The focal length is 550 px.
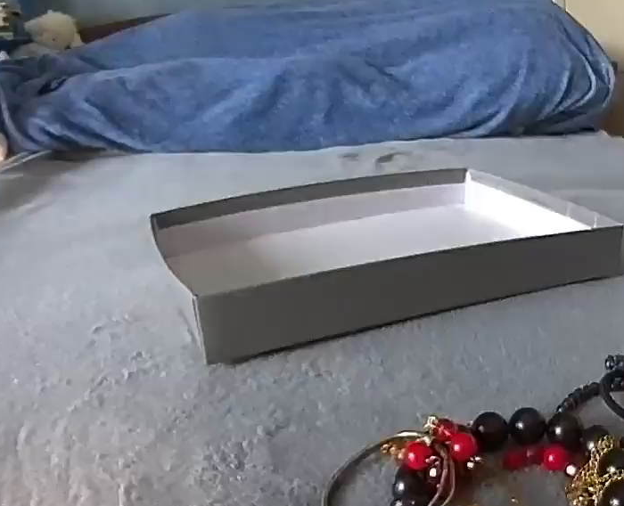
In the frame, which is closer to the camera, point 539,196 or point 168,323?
point 168,323

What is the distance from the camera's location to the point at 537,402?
0.217 metres

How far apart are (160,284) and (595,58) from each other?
1131 millimetres

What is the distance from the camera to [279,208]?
0.448 metres

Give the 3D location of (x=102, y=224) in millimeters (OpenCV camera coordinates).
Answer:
(-214, -37, 540)

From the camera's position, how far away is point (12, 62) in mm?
1070

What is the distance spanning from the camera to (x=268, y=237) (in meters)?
0.443

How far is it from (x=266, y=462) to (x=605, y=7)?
2126 millimetres

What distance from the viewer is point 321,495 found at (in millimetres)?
174

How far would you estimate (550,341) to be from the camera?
266 mm

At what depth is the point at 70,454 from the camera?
20.2 cm

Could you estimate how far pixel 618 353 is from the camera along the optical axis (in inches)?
9.96

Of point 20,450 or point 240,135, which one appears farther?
point 240,135

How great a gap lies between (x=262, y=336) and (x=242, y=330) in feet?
0.036

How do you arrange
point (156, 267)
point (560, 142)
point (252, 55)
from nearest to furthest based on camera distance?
1. point (156, 267)
2. point (560, 142)
3. point (252, 55)

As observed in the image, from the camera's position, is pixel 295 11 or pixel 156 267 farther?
pixel 295 11

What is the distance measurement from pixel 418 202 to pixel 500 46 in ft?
2.530

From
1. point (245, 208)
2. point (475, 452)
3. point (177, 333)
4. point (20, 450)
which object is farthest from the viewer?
point (245, 208)

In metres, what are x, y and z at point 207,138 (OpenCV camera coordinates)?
(-0.197, -0.223, 1.022)

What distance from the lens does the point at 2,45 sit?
1.170 m

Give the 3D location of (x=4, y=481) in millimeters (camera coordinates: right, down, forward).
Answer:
(-130, 85, 187)

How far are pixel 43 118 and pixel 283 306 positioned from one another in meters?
0.910

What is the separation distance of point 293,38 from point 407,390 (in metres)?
1.121
